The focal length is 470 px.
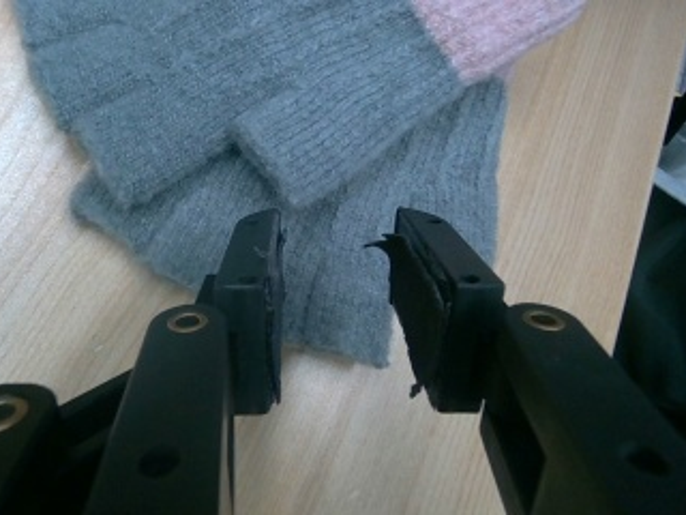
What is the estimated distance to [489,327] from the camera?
0.079 m

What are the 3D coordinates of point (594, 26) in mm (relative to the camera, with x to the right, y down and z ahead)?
(107, -98, 206)

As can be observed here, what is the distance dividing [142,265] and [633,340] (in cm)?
18.4

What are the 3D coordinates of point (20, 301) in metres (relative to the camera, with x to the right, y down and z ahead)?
(-0.079, 0.011, 0.107)

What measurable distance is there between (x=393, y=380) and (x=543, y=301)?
2.52 inches

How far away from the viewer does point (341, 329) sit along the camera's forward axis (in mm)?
117

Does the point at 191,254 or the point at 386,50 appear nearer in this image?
the point at 191,254

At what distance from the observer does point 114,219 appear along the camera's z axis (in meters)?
0.110

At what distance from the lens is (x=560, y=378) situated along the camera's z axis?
0.063m

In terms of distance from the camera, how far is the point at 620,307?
0.587 ft

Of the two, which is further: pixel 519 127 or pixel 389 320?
pixel 519 127

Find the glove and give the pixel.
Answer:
[281, 97]

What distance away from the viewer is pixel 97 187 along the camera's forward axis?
11.0cm

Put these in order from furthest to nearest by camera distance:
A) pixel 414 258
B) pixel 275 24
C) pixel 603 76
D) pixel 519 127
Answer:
pixel 603 76, pixel 519 127, pixel 275 24, pixel 414 258

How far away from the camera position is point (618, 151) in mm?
195

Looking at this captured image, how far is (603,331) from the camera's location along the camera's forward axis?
174mm

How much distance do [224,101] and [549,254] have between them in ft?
0.407

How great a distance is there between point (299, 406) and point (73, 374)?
2.29 inches
